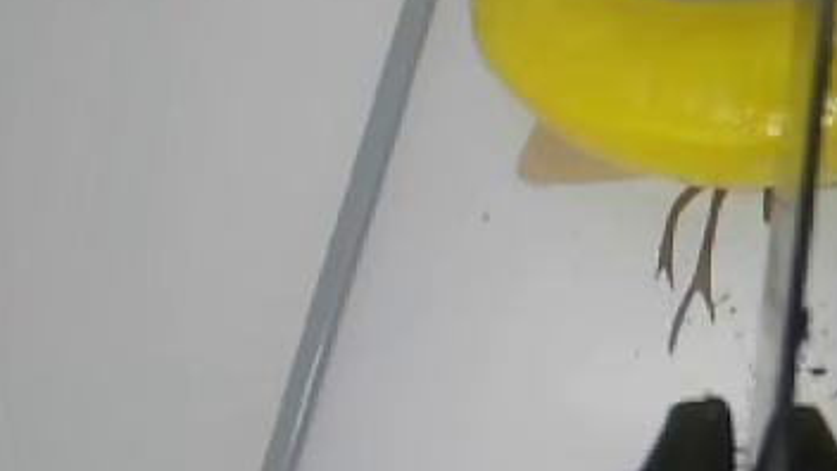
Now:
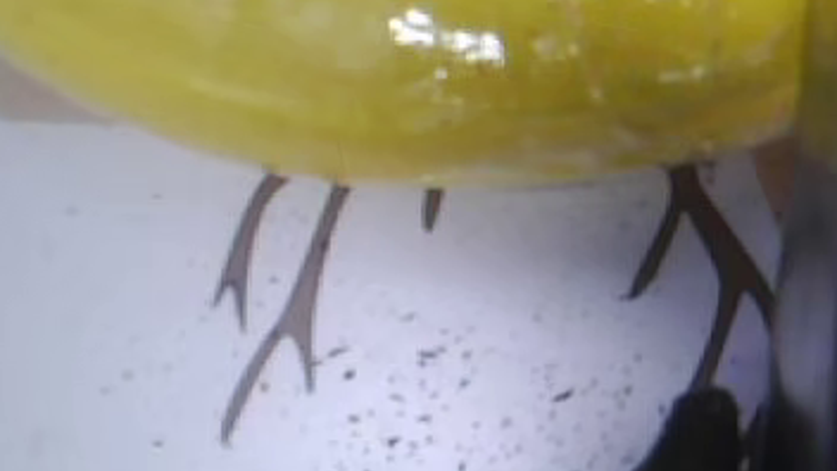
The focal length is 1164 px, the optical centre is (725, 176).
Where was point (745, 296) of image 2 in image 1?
out of view
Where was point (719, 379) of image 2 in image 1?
out of view
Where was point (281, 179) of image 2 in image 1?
[686, 202]
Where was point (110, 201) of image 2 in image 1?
[599, 224]
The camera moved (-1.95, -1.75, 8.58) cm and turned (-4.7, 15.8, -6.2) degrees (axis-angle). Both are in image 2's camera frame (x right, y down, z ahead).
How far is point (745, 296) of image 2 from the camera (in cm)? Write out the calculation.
Match in image 1: out of view, so can't triangulate
Estimated depth ≈ 13.1 cm
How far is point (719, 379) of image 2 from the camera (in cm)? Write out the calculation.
Match in image 1: out of view, so can't triangulate
Estimated depth ≈ 13.0 cm
